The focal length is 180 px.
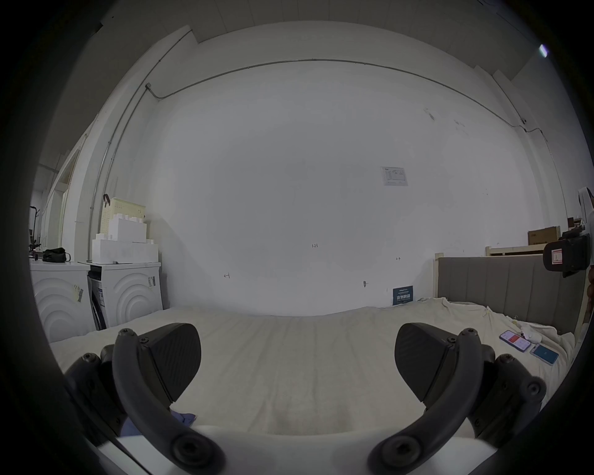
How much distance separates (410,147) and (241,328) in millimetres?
1857

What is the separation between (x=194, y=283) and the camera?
1.21 meters

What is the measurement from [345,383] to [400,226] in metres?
1.11

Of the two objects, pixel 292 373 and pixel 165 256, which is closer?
pixel 292 373

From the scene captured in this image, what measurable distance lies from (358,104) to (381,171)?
73.6 centimetres

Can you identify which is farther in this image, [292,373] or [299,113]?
[299,113]

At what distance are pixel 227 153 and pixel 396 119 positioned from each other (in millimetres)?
1575

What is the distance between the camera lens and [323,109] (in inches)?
50.35

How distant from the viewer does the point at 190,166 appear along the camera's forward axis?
1.32 metres

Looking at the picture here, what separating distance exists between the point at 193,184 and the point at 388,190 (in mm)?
1584

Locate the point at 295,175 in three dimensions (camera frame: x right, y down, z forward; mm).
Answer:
(-14, -460, 1235)

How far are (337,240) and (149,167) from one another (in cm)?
206.4

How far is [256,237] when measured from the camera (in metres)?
1.21

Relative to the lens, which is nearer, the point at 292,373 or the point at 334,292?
the point at 292,373

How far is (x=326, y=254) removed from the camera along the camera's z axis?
117.0 centimetres

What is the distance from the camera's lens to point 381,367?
0.43m

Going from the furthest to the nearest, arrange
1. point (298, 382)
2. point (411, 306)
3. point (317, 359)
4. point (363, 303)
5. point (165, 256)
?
point (165, 256) > point (363, 303) > point (411, 306) > point (317, 359) > point (298, 382)

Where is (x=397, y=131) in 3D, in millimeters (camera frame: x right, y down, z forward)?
(894, -955, 1216)

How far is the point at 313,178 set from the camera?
1.22 metres

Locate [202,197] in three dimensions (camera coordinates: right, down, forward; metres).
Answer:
(-0.770, -0.328, 1.272)

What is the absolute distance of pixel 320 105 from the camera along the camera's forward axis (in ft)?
4.22

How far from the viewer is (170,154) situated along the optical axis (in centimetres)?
135.5

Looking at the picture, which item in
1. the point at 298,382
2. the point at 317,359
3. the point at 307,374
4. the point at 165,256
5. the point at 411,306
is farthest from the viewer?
the point at 165,256
